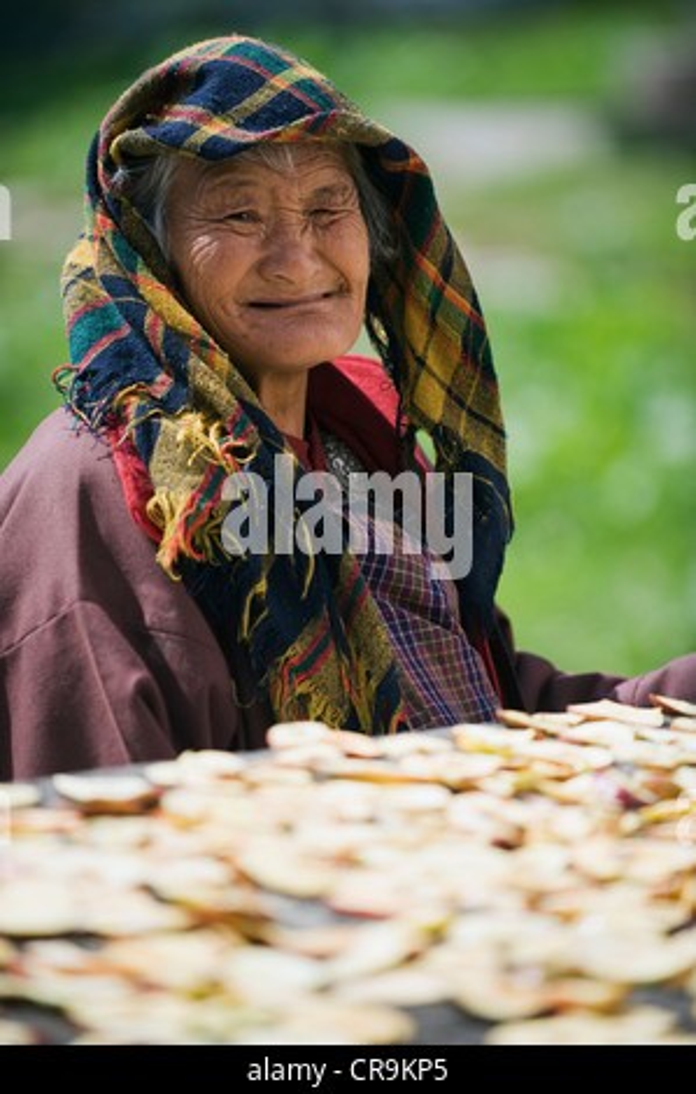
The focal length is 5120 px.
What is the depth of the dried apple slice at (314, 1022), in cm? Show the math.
Edges: (237, 1035), (412, 1035)
Physical size ≈ 9.1 cm
Apparent size = 412 − 237 = 175 px
Distance = focal length × physical size ÷ apparent size = 5120 × 9.1 ÷ 175 = 266.2 cm
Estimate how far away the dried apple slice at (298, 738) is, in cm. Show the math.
Edges: (266, 739), (329, 730)
Physical size ≈ 3.9 cm
Apparent size = √((329 − 266)² + (739 − 730)²) = 64 px
Distance = focal length × physical size ÷ apparent size = 5120 × 3.9 ÷ 64 = 312.0 cm
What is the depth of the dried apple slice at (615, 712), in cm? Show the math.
Edges: (567, 708), (664, 716)
Physical size ≈ 6.2 cm
Apparent size = √((664 − 567)² + (716 − 708)²) = 97 px
Distance = focal length × physical size ÷ apparent size = 5120 × 6.2 ÷ 97 = 327.3 cm
